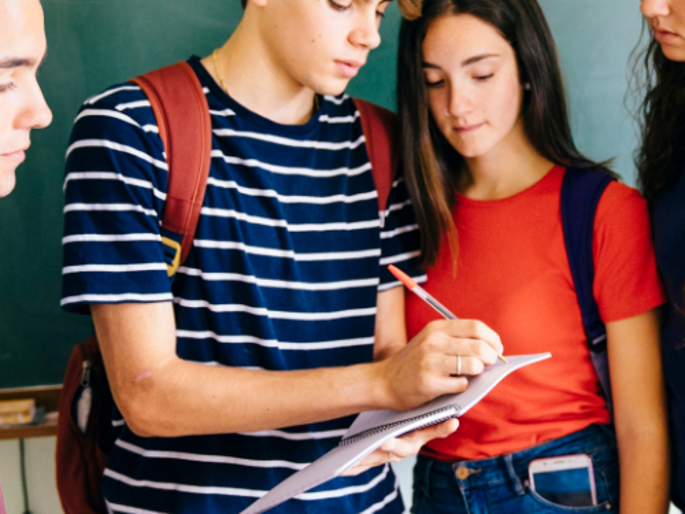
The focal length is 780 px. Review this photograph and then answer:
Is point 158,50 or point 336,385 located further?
point 158,50

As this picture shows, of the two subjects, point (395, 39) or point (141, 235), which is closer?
point (141, 235)

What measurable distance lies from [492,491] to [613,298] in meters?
0.39

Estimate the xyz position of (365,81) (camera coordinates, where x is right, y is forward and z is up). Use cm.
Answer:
(5, 172, 39)

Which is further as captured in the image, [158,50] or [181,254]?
[158,50]

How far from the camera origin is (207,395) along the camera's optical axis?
119 centimetres

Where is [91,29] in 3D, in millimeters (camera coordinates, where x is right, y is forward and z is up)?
(-512, 1616, 466)

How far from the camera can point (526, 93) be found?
4.85 feet

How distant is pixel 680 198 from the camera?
1.32m

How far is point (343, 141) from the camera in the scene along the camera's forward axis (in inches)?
55.6

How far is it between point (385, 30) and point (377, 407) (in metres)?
0.87

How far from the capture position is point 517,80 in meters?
1.45

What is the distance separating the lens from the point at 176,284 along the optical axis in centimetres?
128

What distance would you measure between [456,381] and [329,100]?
582 millimetres

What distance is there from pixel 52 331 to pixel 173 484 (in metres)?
0.58

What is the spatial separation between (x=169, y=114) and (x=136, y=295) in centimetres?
29

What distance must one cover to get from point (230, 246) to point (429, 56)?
518 millimetres

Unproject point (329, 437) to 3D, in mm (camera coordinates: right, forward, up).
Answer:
(-21, 1360, -308)

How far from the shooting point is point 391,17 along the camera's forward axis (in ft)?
5.57

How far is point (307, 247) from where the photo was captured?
133 cm

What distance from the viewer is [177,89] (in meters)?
1.26
